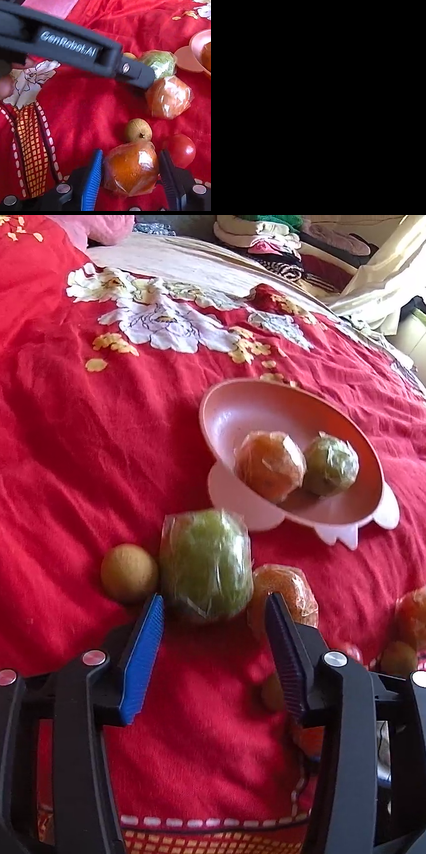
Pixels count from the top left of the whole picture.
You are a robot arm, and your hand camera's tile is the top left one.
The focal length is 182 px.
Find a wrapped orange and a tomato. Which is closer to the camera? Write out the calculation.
Wrapped orange: pixel (131, 172), depth ≈ 10.1 cm
Tomato: pixel (180, 147), depth ≈ 12.5 cm
Comparison: 10.1 < 12.5
Closer: wrapped orange
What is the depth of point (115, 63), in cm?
9.4
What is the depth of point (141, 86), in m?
0.146
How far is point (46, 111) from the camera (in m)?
0.168
